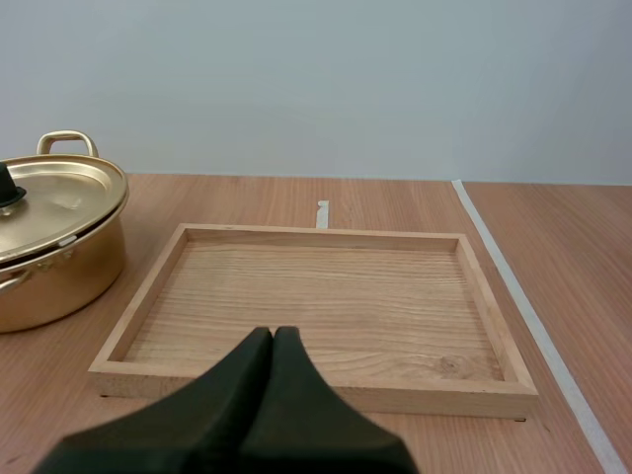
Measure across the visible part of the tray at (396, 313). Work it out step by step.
Actual span ≈ 25.7 cm
Edge pixels: (126, 309), (507, 327)
Span in pixels = √((507 − 126)² + (327 − 309)²) = 381 px
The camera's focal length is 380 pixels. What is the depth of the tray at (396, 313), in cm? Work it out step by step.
Depth = focal length × actual span ÷ span in pixels = 380 × 25.7 ÷ 381 = 25.6 cm
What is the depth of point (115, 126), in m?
0.449
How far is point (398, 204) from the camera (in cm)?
42.6
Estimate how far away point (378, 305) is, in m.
0.289
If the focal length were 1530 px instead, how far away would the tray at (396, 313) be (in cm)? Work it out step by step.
Depth = focal length × actual span ÷ span in pixels = 1530 × 25.7 ÷ 381 = 103.2 cm
